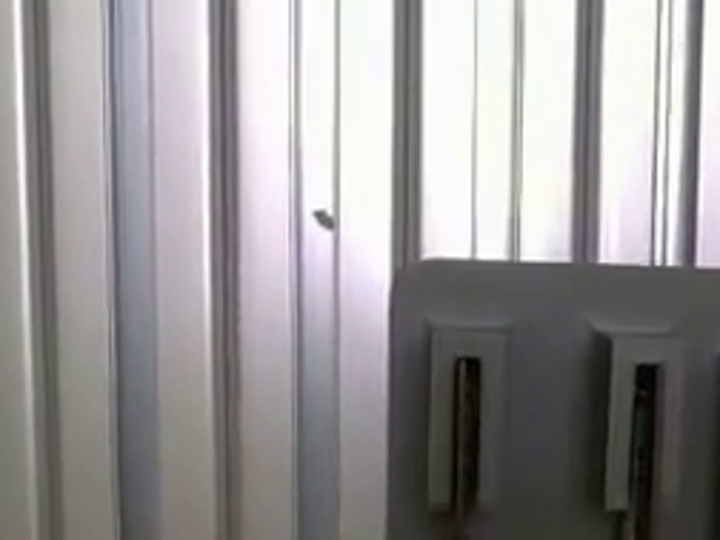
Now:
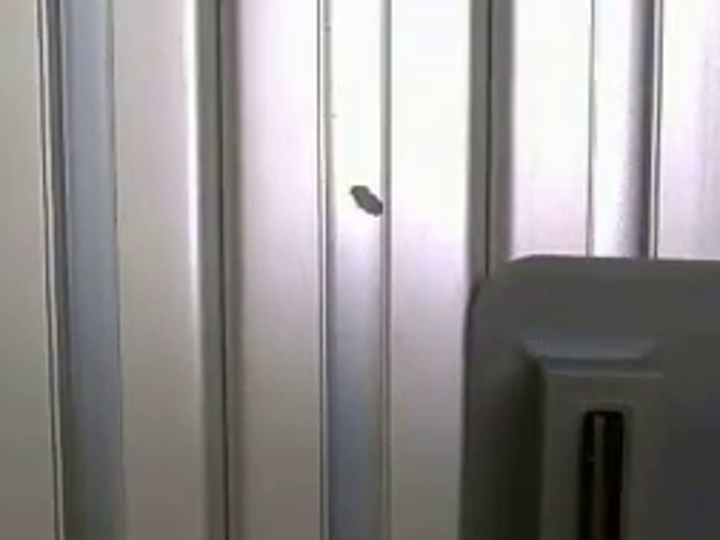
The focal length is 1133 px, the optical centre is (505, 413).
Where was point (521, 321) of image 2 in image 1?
[422, 301]
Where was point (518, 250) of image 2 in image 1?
[424, 254]
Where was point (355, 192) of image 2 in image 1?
[316, 214]
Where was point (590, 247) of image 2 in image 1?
[473, 252]
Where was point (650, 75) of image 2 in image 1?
[513, 136]
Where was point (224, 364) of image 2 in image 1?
[226, 331]
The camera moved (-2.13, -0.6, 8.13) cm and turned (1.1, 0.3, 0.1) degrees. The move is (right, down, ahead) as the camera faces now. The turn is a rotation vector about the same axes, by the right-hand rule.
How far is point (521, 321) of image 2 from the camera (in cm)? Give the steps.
In image 1: (422, 301)
Lens distortion: small
Corrected for the turn = (422, 301) rotated by (-1.1, -0.3, -0.1) degrees = (416, 323)
Disparity in x = 416 - 521 = -105 px
Pixels from centre = 416 - 505 = -89 px
Depth = (focal length * move right - pixels from centre * move ahead) / disparity = (1133 * (-2.13) - (-89) * 8.13) / (-105) = (-2413.29 - (-723.57)) / (-105) = -1689.72 / (-105) = 16.1 cm
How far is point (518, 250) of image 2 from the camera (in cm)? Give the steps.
In image 1: (424, 254)
Lens distortion: small
Corrected for the turn = (424, 254) rotated by (-1.1, -0.3, -0.1) degrees = (418, 276)
Disparity in x = 418 - 518 = -100 px
Pixels from centre = 418 - 505 = -87 px
Depth = (focal length * move right - pixels from centre * move ahead) / disparity = (1133 * (-2.13) - (-87) * 8.13) / (-100) = (-2413.29 - (-707.31)) / (-100) = -1705.98 / (-100) = 17.1 cm
